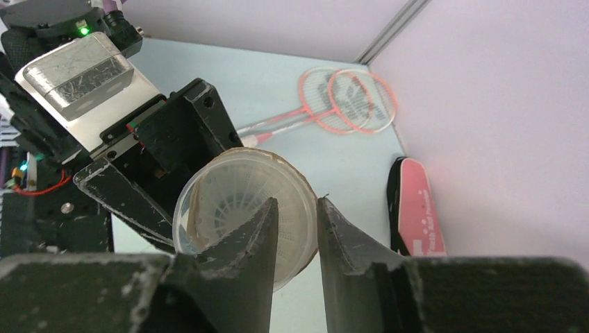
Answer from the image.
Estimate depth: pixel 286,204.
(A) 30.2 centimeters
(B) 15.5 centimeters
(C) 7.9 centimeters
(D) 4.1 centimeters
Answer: (B)
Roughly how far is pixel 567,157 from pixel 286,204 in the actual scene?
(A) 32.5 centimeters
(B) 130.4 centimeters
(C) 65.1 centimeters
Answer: (C)
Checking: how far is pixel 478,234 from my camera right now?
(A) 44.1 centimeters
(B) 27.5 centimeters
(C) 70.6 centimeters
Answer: (C)
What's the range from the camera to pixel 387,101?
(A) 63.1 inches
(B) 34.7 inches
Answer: (B)
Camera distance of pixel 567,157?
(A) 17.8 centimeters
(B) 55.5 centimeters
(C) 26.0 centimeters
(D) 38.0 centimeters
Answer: (B)
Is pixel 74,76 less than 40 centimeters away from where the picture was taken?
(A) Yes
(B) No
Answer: (A)
